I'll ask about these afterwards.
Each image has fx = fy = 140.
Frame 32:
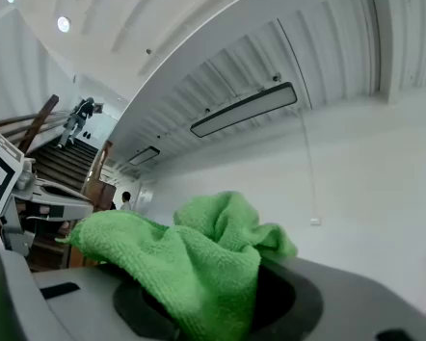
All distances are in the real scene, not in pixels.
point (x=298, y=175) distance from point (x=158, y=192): 2.6 m.
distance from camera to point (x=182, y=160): 2.8 m.
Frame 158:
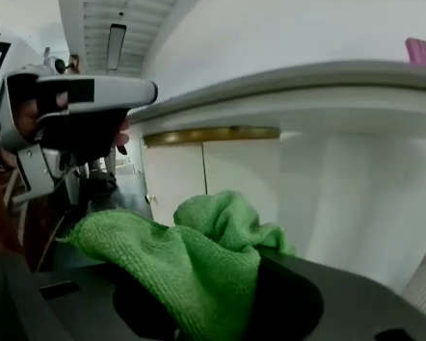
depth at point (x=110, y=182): 2.2 m.
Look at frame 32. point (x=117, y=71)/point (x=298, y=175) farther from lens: Point (x=117, y=71).
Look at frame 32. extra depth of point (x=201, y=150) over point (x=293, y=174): 1.2 m.
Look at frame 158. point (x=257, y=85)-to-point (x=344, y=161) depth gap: 0.3 m.
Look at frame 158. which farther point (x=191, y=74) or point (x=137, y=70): Point (x=137, y=70).
